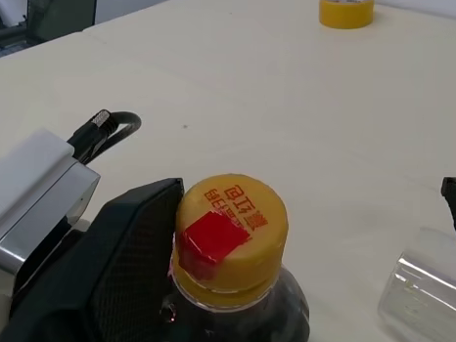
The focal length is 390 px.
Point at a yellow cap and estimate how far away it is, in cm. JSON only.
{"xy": [232, 230], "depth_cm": 9.3}
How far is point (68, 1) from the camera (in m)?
0.884
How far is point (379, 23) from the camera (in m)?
0.614
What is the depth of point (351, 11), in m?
0.586
